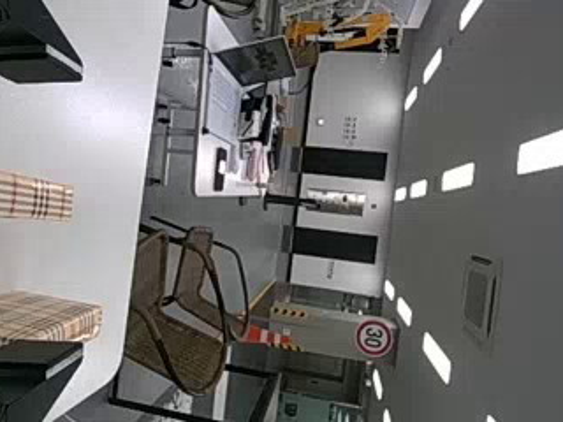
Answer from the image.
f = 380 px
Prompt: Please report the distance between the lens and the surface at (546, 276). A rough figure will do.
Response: 2.88 m.

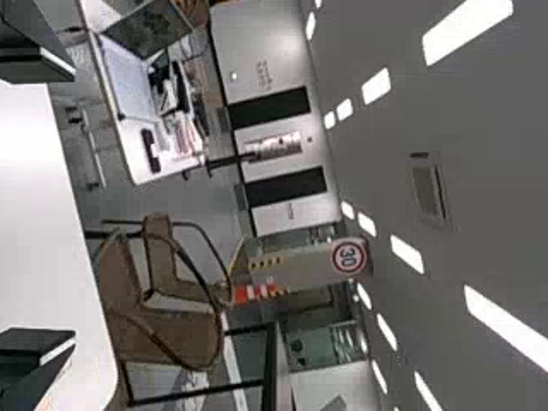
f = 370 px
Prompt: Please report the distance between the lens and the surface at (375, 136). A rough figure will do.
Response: 5.71 m.

